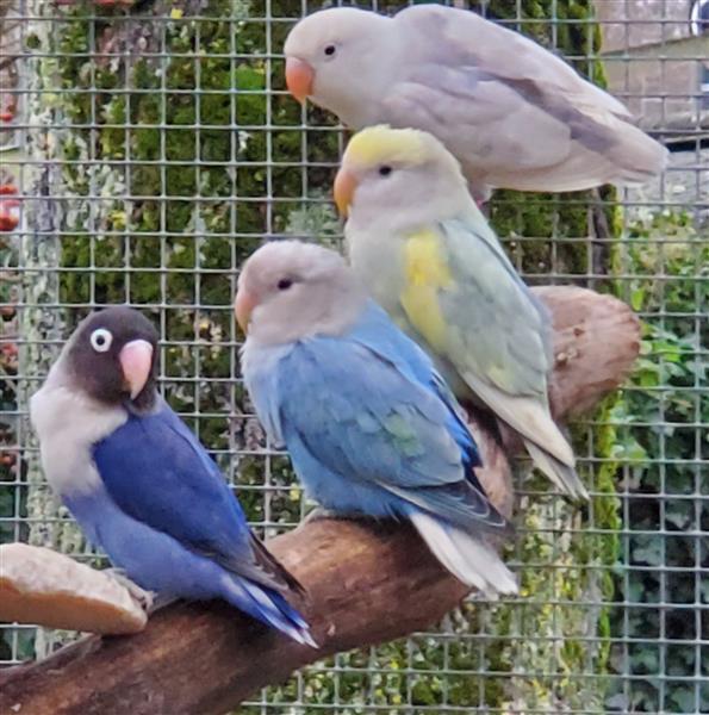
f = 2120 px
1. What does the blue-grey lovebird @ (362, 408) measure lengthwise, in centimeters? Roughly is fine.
14
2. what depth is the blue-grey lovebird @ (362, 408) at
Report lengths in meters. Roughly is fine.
0.71
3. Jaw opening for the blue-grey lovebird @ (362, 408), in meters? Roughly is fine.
0.06
